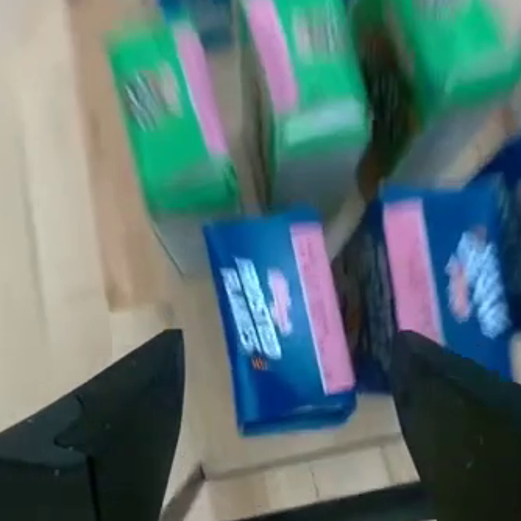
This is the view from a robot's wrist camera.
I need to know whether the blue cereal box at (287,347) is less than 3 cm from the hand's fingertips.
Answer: no
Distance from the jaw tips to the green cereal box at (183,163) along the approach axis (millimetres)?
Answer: 84 mm more.
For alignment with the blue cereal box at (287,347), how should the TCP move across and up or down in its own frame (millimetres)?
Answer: Aligning the claw with the blue cereal box at (287,347) in gripper coordinates takes 5 mm to the right and 30 mm down.
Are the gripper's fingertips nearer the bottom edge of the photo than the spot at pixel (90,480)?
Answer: No.
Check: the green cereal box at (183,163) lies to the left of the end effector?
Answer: yes
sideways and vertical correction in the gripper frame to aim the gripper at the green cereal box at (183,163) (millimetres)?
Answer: You'd move 31 mm to the left and 27 mm up.
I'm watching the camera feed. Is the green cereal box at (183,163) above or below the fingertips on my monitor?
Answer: In the image, the green cereal box at (183,163) is above the fingertips.
